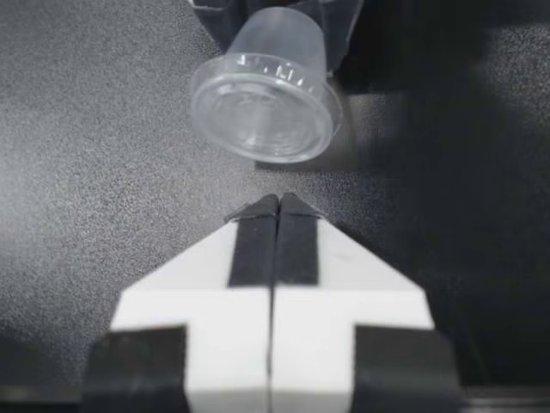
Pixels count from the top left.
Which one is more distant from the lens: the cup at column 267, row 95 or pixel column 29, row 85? Pixel column 29, row 85.
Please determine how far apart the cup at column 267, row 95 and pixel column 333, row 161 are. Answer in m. ~0.057 m.
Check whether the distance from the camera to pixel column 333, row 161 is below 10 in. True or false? True.
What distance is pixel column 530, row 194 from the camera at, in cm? ~15.6 cm.
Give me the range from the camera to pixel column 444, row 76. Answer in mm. ~171 mm.
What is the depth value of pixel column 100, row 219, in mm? ~204 mm.
